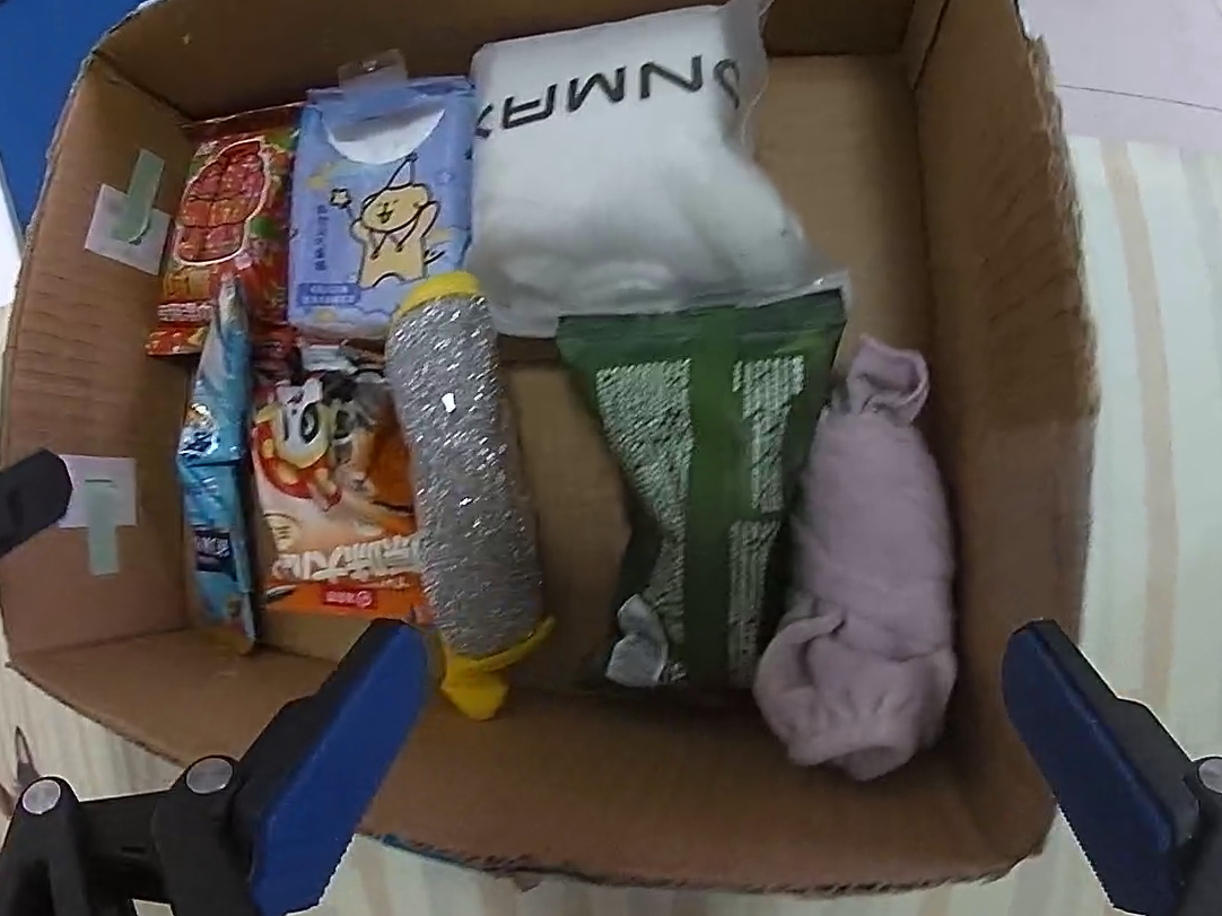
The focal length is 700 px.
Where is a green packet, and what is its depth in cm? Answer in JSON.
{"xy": [707, 400], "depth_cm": 17.3}
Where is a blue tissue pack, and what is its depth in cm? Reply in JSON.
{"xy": [381, 181], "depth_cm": 21.5}
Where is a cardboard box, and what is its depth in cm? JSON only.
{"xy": [908, 125], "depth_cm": 22.0}
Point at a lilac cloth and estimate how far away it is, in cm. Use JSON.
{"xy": [858, 671], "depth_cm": 15.4}
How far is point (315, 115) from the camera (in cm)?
20.9
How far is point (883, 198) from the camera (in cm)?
22.6
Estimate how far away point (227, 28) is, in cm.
18.2
